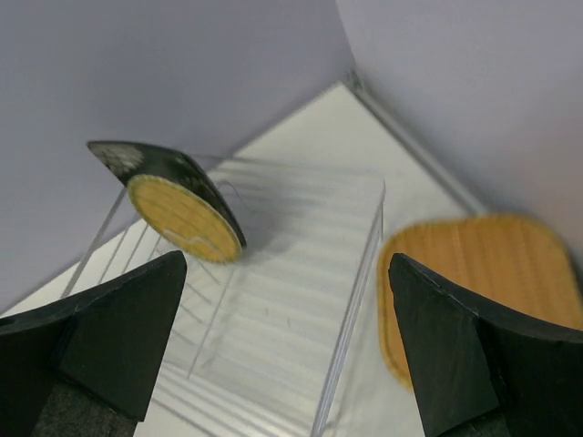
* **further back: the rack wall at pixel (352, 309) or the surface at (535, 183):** The rack wall at pixel (352, 309)
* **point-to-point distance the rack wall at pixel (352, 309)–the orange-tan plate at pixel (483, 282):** 6.0 in
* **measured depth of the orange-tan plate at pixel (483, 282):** 15.4 in
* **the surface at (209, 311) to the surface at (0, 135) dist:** 14.3 in
